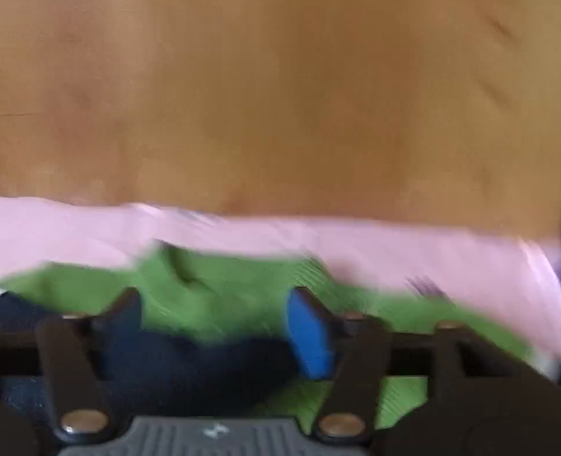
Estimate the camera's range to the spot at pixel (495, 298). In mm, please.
296 millimetres from the camera.
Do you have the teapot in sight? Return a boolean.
False
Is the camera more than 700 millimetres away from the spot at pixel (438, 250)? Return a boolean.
False
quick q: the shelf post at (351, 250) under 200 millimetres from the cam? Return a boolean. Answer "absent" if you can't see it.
absent
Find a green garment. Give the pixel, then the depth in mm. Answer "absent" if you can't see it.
(223, 279), 291 millimetres
